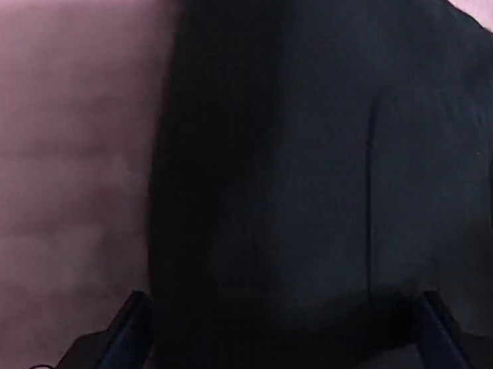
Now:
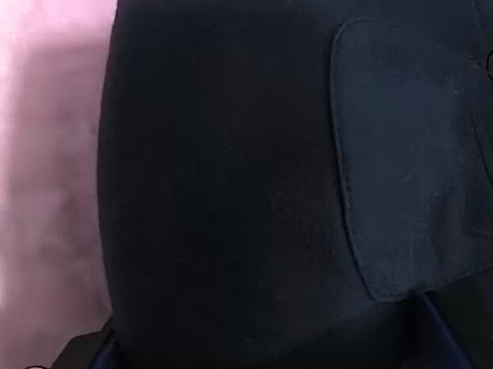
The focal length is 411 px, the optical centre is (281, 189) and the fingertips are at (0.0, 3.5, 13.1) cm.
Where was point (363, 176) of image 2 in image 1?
[389, 219]
